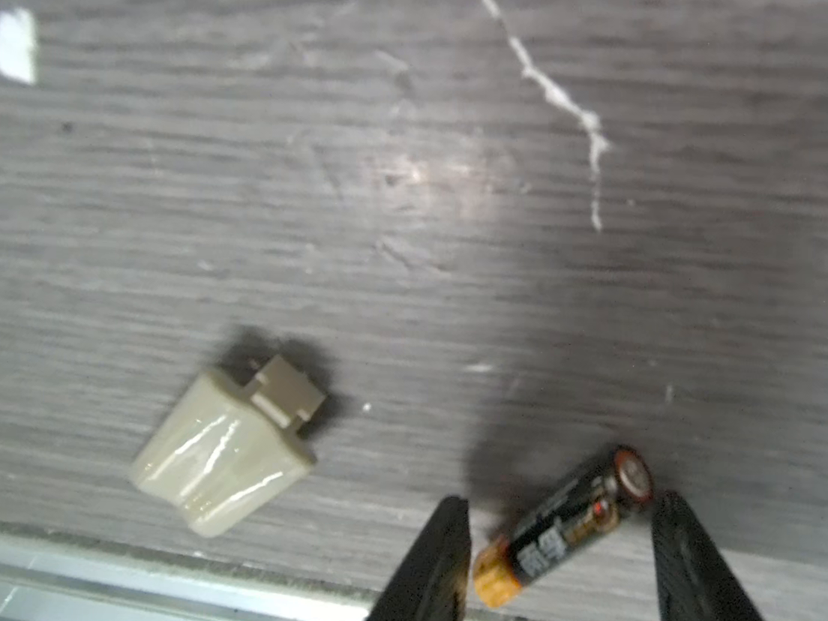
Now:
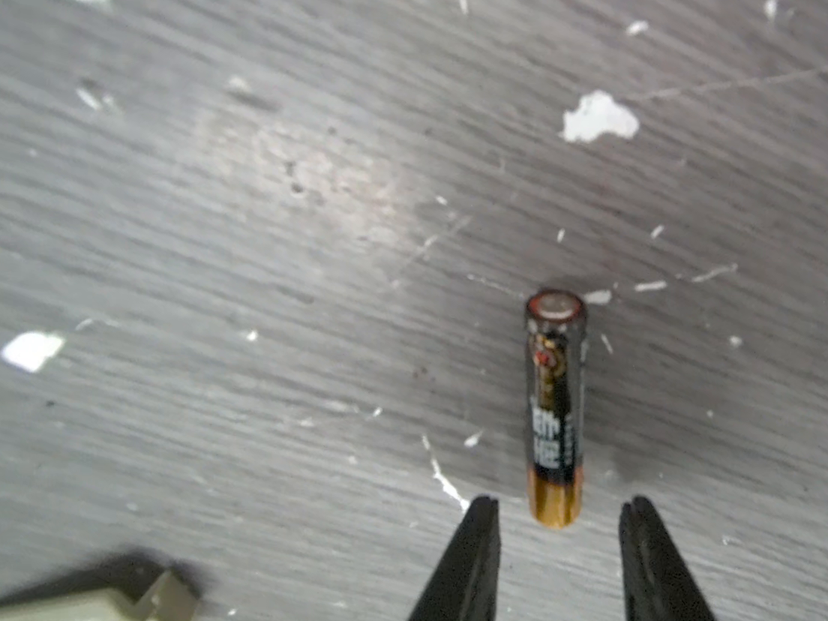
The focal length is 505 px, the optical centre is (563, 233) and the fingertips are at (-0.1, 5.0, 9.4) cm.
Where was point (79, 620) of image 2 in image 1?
[214, 418]
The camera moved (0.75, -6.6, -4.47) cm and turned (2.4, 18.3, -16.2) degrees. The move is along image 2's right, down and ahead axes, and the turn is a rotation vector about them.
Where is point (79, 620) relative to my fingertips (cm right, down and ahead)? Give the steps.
Match in image 1: (214, 418)
Lens distortion: small
Without the rotation = (214, 418) rotated by (-2.4, -18.3, 16.2) degrees = (-181, 343)
Parallax in y = 343 - 620 = -277 px
Pixels from centre = 343 - 233 = 110 px
Depth = (focal length · move down - pixels from centre · move ahead) / parallax = (505 · (-6.6) - 110 · (-4.47)) / (-277) = (-3333 - (-491.7)) / (-277) = -2841.3 / (-277) = 10.3 cm
Right of the camera ≈ -9.9 cm
Down from the camera ≈ 7.4 cm
Offset = (right, down, depth) - fingertips = (-9.9, 7.4, 10.3) - (-0.1, 5.0, 9.4) = (-9.8, 2.4, 0.9) cm
Would closing now pinch that exact spot? no
